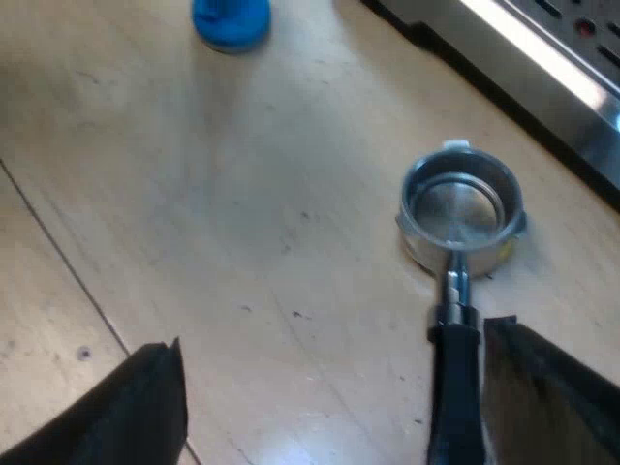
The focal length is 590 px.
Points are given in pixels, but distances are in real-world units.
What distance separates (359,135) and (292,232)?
0.074 meters

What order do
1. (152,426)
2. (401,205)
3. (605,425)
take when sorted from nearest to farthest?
1. (605,425)
2. (152,426)
3. (401,205)

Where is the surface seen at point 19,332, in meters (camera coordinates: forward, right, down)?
(0.310, -0.155, 0.047)

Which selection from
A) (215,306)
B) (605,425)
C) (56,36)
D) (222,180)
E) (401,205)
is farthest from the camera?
(56,36)

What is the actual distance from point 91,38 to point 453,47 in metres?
0.228

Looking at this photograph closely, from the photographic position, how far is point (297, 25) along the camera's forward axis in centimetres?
38.3

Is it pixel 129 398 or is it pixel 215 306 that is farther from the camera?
pixel 215 306

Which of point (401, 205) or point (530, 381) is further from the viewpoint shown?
point (401, 205)

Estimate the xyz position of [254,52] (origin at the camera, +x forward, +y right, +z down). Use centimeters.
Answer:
(37.6, -4.1, -12.1)

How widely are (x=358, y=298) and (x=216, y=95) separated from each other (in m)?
0.155

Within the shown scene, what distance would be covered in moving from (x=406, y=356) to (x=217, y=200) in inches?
5.39

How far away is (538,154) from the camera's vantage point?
347 millimetres

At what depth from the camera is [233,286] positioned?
319 millimetres

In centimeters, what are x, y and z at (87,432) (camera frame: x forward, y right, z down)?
(8.1, -3.1, 2.6)

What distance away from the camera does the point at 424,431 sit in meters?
0.288

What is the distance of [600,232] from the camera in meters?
0.327

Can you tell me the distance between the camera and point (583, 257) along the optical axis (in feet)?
1.055

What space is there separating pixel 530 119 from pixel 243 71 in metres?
0.177

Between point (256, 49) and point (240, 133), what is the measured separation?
0.061 meters

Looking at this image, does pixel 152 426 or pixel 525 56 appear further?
pixel 525 56

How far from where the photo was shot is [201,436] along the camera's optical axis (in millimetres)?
290

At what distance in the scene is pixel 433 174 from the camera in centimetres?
31.5

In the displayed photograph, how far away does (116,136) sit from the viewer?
1.167ft
